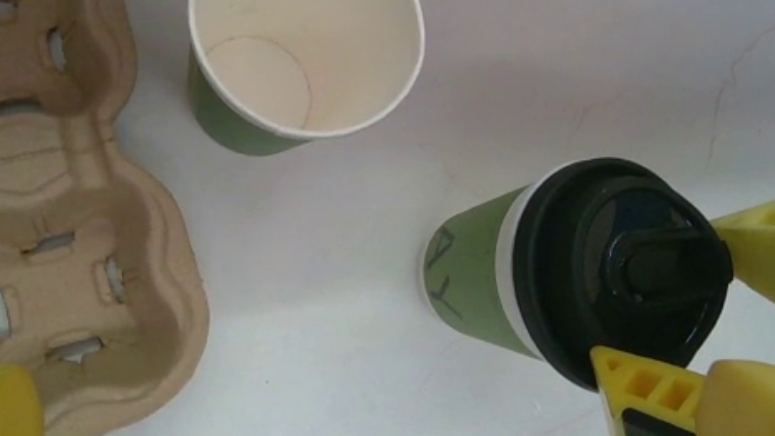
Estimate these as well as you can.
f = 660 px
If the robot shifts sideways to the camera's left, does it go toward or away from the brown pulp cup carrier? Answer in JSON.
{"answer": "toward"}
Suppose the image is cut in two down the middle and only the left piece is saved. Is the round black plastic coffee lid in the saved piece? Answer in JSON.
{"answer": "no"}
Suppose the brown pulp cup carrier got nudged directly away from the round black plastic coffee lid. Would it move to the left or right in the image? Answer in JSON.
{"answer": "left"}
